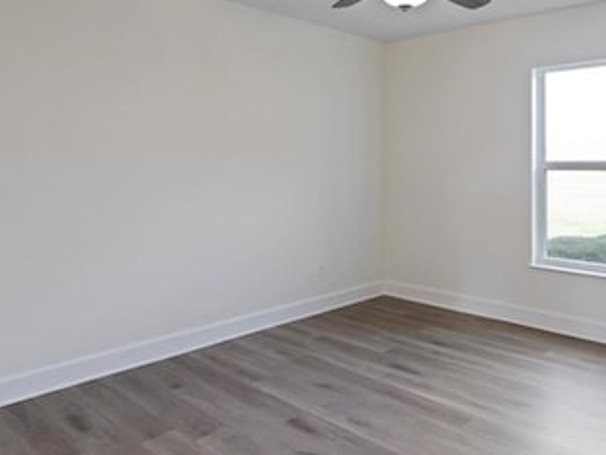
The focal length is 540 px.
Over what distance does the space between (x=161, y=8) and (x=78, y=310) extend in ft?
6.39

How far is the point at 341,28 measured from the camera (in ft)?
14.8

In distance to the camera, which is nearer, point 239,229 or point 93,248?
point 93,248

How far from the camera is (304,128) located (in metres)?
4.48

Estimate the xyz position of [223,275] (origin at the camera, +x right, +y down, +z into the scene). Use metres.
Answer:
(-0.56, 0.33, 4.05)

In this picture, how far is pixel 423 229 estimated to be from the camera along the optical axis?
4946mm

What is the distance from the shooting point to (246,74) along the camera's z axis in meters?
4.01

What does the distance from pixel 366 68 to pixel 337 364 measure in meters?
2.75

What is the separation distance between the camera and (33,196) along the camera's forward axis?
123 inches

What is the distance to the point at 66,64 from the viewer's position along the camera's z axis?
10.3 ft

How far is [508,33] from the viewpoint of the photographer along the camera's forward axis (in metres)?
4.11

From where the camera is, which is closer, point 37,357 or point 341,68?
point 37,357

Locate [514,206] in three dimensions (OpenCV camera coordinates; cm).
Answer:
(172, -18, 426)

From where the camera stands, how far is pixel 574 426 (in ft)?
8.82

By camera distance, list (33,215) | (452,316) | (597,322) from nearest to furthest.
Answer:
(33,215), (597,322), (452,316)

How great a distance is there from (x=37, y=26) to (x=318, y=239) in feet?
8.66

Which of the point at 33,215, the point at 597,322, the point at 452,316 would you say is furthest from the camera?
the point at 452,316

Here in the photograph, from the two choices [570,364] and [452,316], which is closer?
[570,364]

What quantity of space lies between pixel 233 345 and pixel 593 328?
2592 mm

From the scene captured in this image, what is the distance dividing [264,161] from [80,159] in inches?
55.0

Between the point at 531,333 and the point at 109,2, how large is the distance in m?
3.70

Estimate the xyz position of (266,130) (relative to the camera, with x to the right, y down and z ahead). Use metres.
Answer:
(-0.27, -0.77, 4.20)

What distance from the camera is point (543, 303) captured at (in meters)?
4.16
